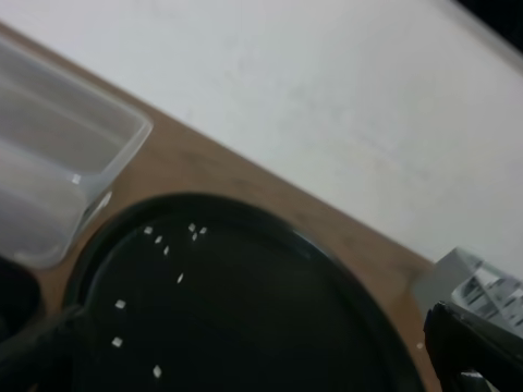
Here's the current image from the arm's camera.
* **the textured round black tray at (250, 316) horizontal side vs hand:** left
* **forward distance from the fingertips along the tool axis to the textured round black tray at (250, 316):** 184 millimetres
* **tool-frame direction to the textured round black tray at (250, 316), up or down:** down
